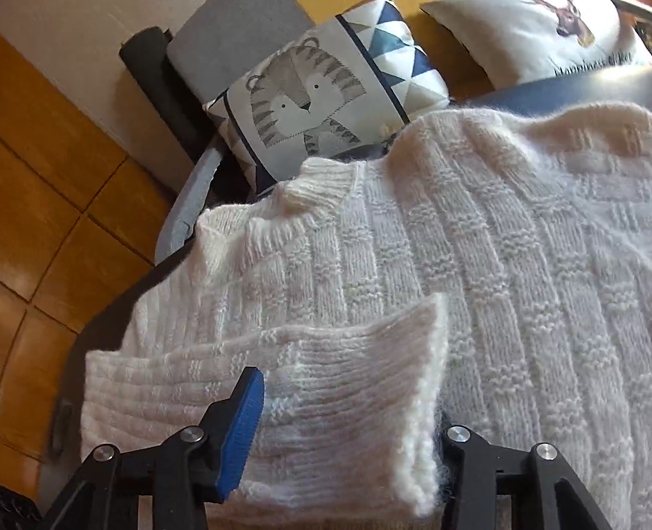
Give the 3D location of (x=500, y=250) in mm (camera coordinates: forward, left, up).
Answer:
(116, -73, 7)

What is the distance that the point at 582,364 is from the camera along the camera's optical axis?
0.245ft

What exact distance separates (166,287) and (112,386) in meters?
0.113

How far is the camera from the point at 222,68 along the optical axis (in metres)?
0.675

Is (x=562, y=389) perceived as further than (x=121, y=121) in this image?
No

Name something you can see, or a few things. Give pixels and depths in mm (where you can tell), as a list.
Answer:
- tiger cushion [321,98]: 583 mm
- white knitted sweater [505,270]: 110 mm
- deer cushion [544,17]

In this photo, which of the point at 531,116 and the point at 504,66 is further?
the point at 504,66

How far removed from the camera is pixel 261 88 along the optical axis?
60.7 centimetres

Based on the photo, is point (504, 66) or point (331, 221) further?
point (504, 66)

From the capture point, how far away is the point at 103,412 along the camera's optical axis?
21.7cm

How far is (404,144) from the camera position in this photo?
0.601ft

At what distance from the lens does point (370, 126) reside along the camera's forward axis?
0.594 metres

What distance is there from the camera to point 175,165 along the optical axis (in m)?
1.192

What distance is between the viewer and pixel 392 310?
13.1 centimetres

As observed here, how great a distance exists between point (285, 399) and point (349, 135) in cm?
58.7

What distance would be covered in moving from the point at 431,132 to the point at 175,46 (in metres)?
0.888

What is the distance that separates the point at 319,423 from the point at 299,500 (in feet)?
0.109

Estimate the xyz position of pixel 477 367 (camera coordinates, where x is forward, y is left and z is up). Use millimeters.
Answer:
(98, -54, -36)
